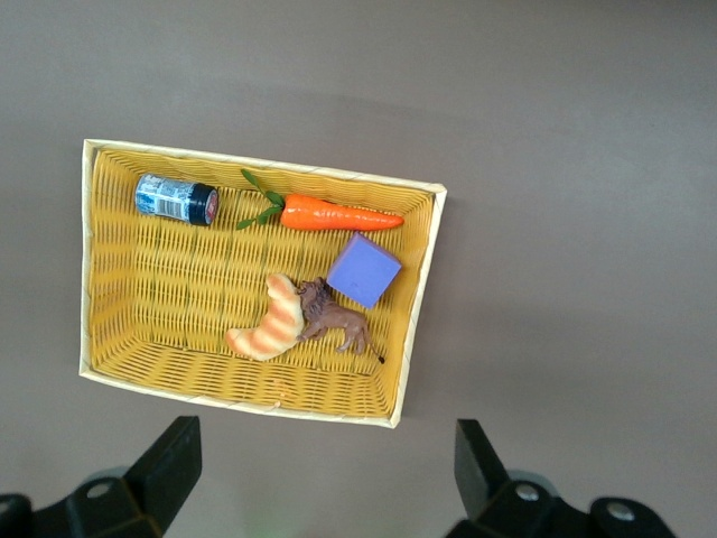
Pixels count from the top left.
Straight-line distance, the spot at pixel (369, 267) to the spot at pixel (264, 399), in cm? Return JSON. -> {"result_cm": 20}
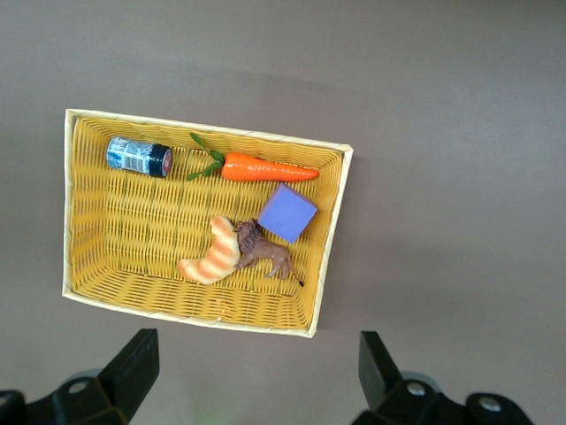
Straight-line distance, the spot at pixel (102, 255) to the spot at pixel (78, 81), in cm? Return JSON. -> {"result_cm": 27}
